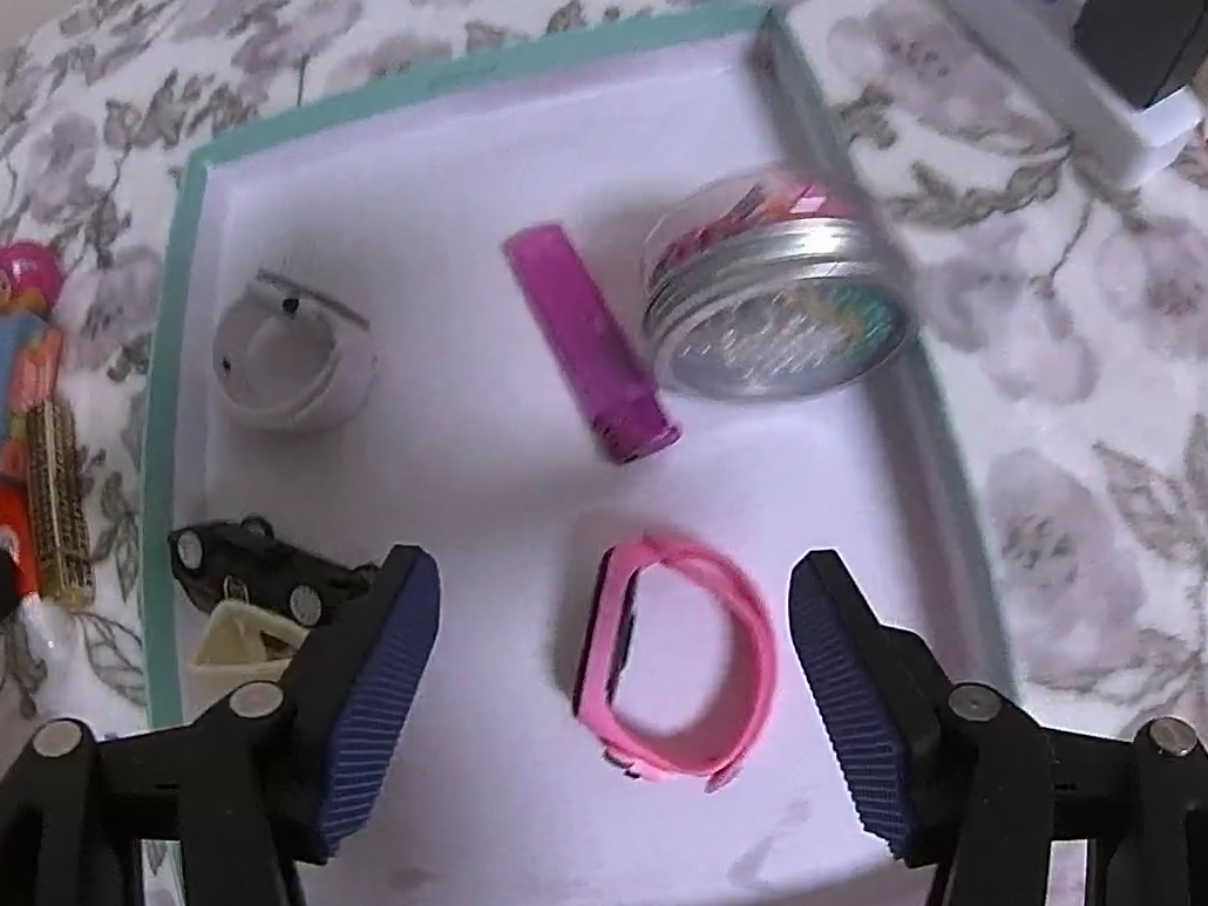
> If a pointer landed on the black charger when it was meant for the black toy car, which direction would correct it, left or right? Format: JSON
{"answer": "left"}
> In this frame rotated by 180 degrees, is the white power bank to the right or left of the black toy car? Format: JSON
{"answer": "left"}
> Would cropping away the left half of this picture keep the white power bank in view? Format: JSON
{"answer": "yes"}
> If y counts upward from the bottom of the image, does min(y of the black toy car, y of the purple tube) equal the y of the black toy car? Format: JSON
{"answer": "yes"}
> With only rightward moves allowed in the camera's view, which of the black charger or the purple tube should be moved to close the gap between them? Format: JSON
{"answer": "the purple tube"}
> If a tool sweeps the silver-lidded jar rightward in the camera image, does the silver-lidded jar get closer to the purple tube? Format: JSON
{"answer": "no"}
